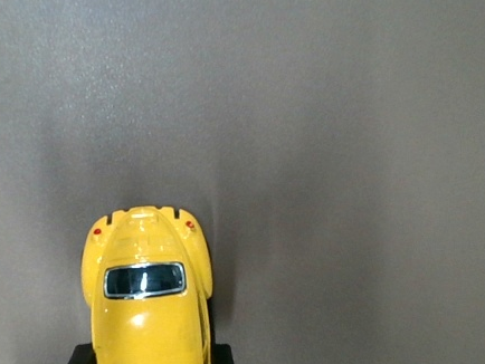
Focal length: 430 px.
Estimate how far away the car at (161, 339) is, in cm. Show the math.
Real span ~ 3.8 cm
Edge pixels: (91, 342), (210, 338)
Apparent span = sqrt((210 - 91)**2 + (342 - 338)**2) = 119 px
Depth = focal length * real span / apparent span = 430 * 3.8 / 119 = 13.7 cm
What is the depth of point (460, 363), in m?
0.18
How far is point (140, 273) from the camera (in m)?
0.14
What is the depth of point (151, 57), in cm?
16.2
